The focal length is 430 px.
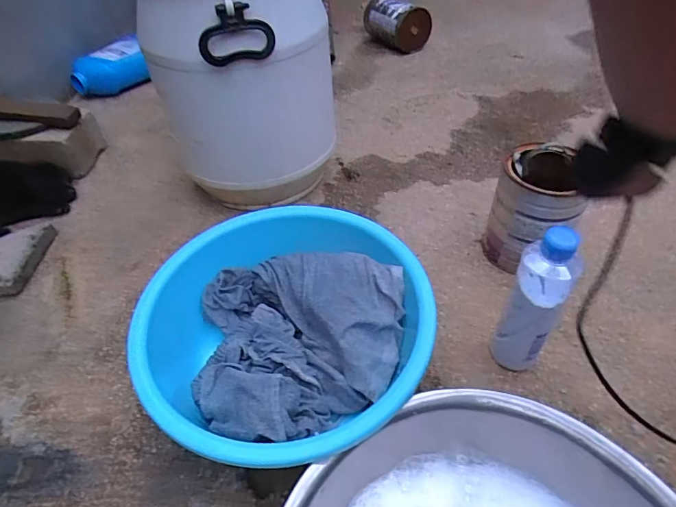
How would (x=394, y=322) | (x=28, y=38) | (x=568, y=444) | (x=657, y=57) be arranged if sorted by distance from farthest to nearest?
(x=28, y=38)
(x=394, y=322)
(x=568, y=444)
(x=657, y=57)

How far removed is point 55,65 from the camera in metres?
1.205

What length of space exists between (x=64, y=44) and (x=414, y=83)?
97.7 centimetres

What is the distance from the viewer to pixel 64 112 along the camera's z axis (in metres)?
0.873

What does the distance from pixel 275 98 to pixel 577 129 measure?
69.8 centimetres

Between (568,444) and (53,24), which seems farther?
(53,24)

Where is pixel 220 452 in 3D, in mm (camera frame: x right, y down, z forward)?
(-110, 186, 405)

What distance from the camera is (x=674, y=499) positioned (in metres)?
0.371

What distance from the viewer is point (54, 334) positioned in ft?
2.124

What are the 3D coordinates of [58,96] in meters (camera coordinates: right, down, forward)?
(-0.770, -0.432, 1.196)

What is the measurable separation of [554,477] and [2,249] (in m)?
0.873

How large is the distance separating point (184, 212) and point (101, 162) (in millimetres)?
302

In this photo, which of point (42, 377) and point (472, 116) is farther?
point (472, 116)

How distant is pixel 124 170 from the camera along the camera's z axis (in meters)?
0.967

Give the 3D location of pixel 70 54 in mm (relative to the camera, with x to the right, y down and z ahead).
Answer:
(-753, -561, 1224)

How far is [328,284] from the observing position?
21.37 inches

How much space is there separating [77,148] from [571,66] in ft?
4.148

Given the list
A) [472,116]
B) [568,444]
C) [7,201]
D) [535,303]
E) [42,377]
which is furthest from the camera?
[472,116]

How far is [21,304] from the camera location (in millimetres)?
687

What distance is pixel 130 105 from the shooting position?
43.93 inches

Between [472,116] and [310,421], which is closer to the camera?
[310,421]

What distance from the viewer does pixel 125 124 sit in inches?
42.42

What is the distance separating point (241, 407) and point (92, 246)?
20.53 inches
